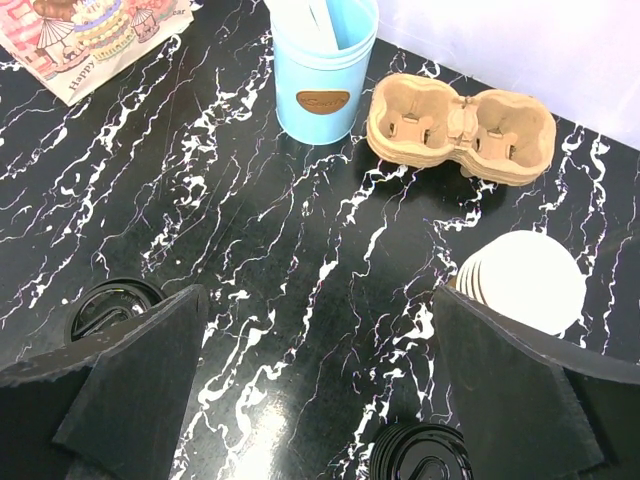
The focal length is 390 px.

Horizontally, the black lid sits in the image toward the right.
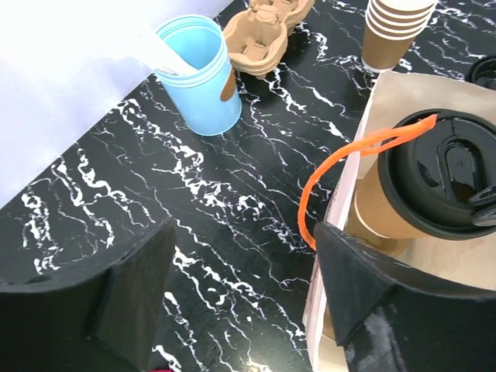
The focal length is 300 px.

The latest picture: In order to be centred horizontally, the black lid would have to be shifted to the left.
